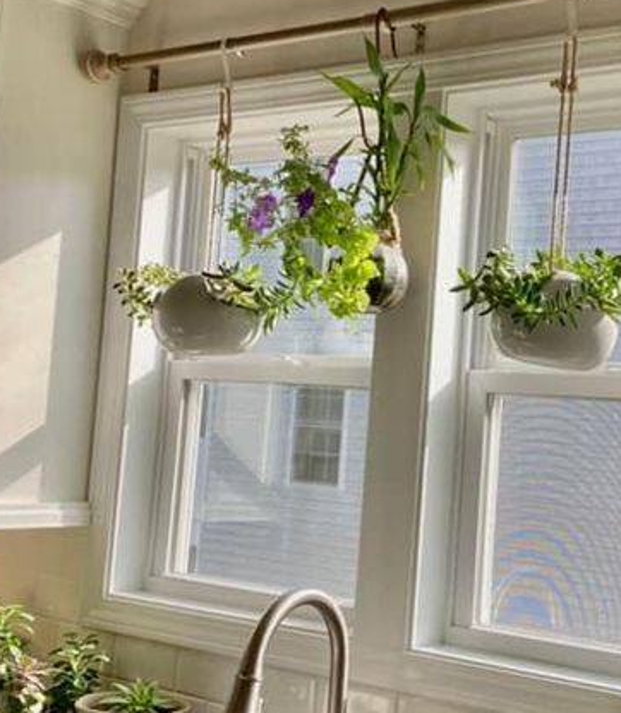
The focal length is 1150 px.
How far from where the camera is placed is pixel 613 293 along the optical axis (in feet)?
5.06

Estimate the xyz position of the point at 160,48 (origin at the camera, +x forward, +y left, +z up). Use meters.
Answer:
(2.33, 0.28, 0.59)

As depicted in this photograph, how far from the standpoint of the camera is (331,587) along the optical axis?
6.67 feet

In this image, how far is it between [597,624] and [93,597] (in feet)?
3.34

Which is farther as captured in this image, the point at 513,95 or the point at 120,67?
the point at 120,67

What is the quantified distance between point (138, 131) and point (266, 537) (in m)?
0.83

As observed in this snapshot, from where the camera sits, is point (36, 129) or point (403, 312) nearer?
point (403, 312)

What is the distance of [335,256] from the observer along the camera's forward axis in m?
1.82

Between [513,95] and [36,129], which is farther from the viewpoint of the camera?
[36,129]

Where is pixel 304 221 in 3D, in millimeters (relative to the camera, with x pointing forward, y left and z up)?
(1828, 7, 206)

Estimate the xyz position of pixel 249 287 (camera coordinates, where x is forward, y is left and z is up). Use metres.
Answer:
(1.93, 0.10, 0.11)

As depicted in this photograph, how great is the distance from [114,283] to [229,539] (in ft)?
1.80

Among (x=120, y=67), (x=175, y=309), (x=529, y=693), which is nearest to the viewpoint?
(x=529, y=693)

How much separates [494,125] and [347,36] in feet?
1.02

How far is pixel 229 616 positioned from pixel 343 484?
316 millimetres

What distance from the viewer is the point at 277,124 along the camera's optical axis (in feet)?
7.19

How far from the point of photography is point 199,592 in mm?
2201

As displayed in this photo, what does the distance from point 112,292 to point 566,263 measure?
3.47 ft

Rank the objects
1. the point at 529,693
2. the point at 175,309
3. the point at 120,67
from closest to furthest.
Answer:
the point at 529,693 → the point at 175,309 → the point at 120,67

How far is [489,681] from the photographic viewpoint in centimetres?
167

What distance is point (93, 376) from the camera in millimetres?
2314

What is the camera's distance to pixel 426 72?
6.27 feet

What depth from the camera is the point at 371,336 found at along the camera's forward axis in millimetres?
2089
